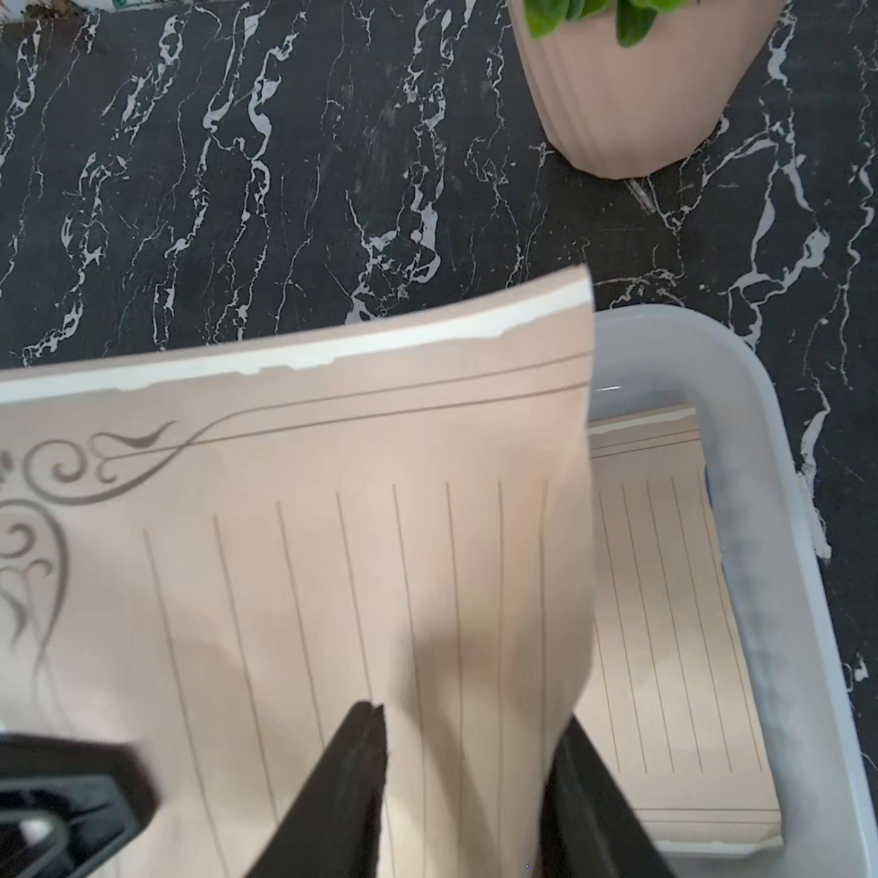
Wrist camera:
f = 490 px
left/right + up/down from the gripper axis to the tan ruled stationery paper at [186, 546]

left by 2.3 inches and up by 0.9 inches

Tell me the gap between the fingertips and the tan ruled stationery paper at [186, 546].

2.6 inches

